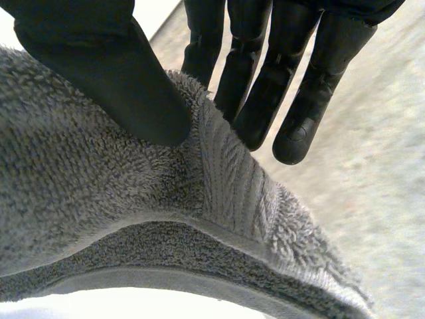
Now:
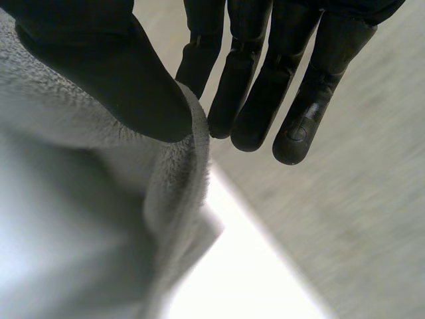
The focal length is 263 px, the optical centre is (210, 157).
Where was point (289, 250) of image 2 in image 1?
out of view
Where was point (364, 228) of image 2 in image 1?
out of view
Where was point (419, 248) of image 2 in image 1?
out of view
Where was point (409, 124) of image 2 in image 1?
out of view
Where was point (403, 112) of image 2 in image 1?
out of view
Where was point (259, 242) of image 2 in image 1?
out of view
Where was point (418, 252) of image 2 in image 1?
out of view
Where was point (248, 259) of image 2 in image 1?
out of view
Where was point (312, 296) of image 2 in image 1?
out of view
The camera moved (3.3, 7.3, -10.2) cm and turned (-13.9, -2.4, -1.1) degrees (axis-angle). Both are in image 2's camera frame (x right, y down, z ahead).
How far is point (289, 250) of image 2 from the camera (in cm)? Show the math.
Same point in image 1: out of view, so can't triangulate
Depth ≈ 64.8 cm
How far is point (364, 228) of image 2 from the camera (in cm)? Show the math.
Same point in image 1: out of view, so can't triangulate
Depth ≈ 57.3 cm
